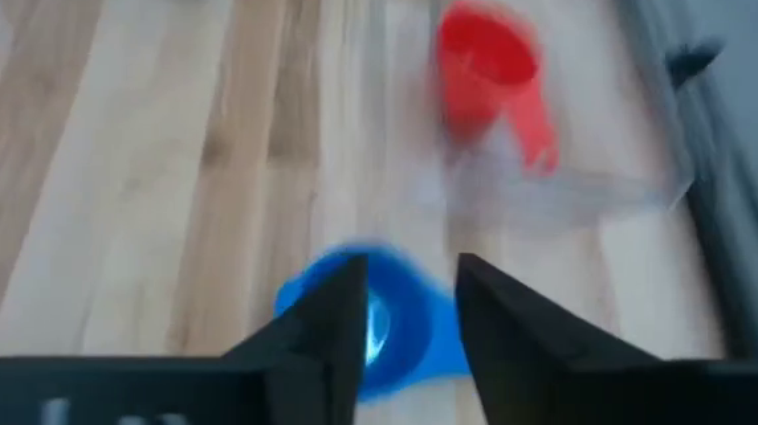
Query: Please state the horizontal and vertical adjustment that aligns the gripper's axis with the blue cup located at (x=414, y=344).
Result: right 0.4 in and down 4.1 in
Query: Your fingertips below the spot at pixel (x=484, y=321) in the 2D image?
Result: no
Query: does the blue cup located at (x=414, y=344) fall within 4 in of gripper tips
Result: no
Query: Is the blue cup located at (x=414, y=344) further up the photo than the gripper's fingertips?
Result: no
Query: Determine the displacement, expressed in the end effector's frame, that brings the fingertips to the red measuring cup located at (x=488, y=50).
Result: right 3.3 in, up 1.8 in and forward 11.3 in
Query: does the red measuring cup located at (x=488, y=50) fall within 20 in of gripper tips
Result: yes
